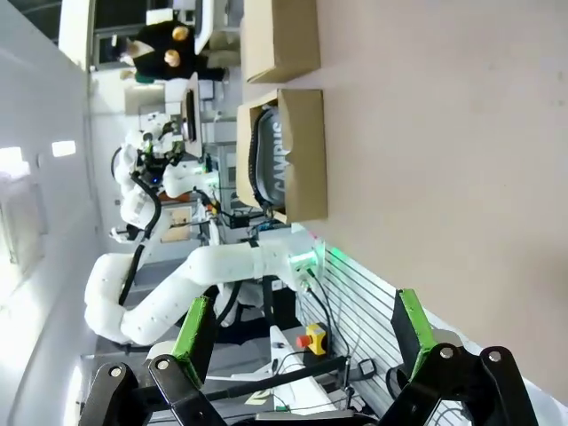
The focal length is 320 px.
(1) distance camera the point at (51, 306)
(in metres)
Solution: 2.652
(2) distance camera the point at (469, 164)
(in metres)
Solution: 0.296
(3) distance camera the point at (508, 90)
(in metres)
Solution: 0.232
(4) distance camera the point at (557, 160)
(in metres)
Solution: 0.199
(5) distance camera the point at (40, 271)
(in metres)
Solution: 2.538
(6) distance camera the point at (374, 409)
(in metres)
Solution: 0.751
